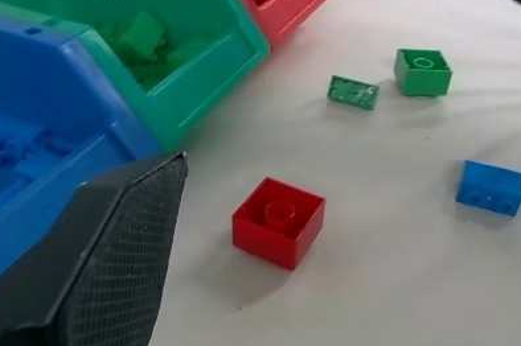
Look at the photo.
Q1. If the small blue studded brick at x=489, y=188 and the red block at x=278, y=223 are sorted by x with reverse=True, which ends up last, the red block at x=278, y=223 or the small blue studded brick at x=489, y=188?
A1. the red block

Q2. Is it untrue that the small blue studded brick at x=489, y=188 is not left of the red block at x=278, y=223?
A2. no

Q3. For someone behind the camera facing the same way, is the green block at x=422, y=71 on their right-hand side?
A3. yes

